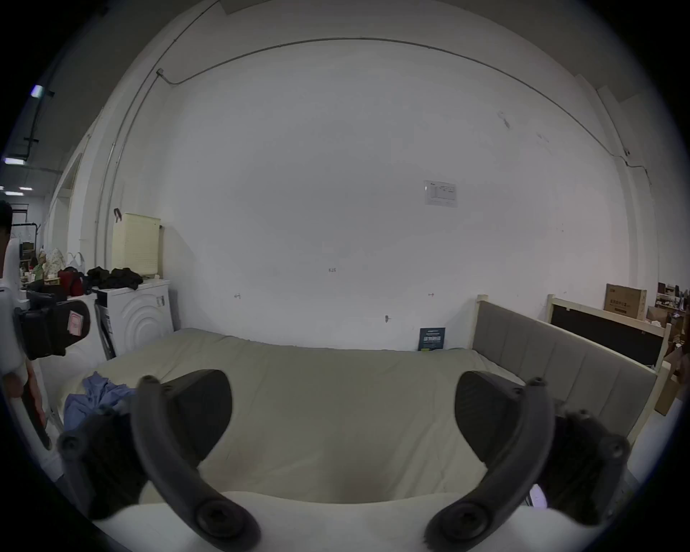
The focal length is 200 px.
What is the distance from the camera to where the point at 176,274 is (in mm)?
1292

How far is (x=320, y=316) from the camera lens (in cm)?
124.3

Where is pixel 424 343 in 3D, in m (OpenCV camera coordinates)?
(0.518, 0.436, 1.222)

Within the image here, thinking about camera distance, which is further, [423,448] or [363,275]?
[363,275]

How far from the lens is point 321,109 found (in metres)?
1.143

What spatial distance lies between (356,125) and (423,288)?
3.855ft

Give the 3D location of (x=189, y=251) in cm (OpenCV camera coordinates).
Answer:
(-120.1, -19.5, 126.9)

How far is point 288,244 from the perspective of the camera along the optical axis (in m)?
1.223

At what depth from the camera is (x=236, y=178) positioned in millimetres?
1206

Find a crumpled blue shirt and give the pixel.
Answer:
(95, 398)

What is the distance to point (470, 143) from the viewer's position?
109.9 cm

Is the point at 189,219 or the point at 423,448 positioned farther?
the point at 189,219

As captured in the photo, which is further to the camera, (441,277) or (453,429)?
(441,277)

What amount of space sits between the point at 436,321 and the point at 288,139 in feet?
5.156

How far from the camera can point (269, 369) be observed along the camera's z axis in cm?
87.0

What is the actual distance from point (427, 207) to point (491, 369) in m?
0.997

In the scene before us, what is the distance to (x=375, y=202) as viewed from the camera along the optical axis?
1.180 metres

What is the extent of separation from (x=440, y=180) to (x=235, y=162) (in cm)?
142.8
